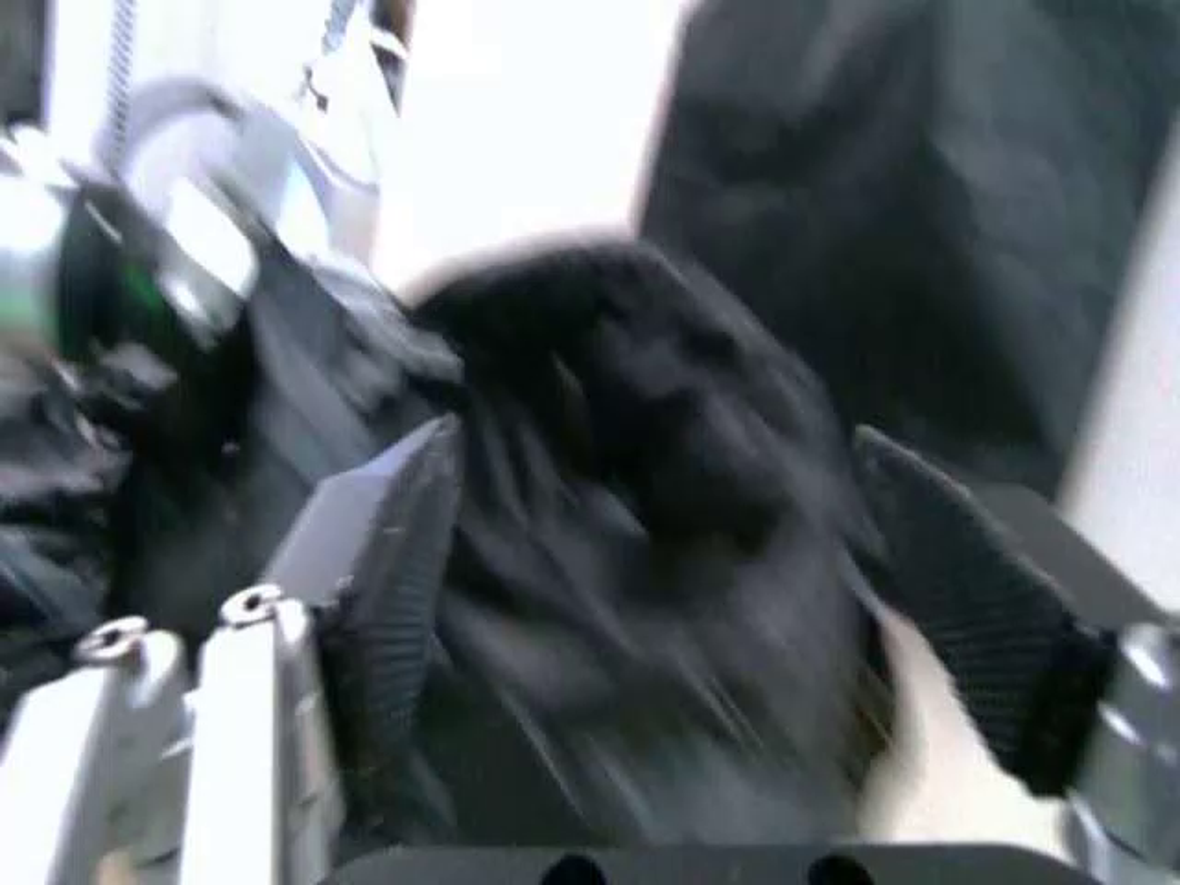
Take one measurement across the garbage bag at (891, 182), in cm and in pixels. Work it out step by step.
True size ≈ 28.9 cm
Opposite edges: (668, 114), (1127, 254)
Size in pixels = √((1127 - 668)² + (254 - 114)²) = 480 px
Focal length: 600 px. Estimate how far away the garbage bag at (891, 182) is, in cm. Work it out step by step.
Distance = focal length × true size / size in pixels = 600 × 28.9 / 480 = 36.1 cm
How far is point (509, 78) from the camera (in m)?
0.611
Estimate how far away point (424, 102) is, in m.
0.699
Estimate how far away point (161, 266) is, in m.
0.248
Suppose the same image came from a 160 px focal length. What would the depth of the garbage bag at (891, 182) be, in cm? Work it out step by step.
Distance = focal length × true size / size in pixels = 160 × 28.9 / 480 = 9.6 cm
